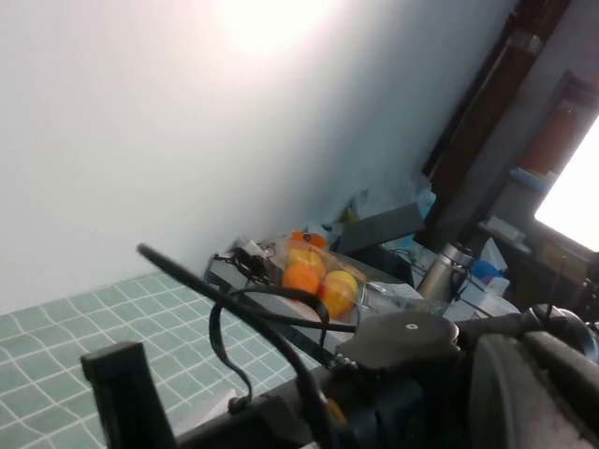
Q: In three-dimensional space, how far apart are the spot at (319, 359) and the spot at (95, 209) in cm? No need to be exact.
A: 49 cm
Q: Please report the distance between the lens and the spot at (110, 169). (Unit: cm) No need to be exact.
A: 77 cm
Q: How far from the camera would you say the spot at (477, 389) is in cm? No need to be exact.
A: 11 cm
Q: farther from camera: the spot at (79, 391) than the spot at (319, 359)?
A: No
Q: Give the depth of the spot at (85, 220) relative to the camera. (Unit: cm) No need to be exact.
A: 78 cm
Q: Find the depth of the spot at (132, 185). (Unit: cm) No need to be exact.
A: 83 cm
Q: depth from camera for the spot at (95, 209)
(Unit: cm) No need to be exact.
A: 79 cm
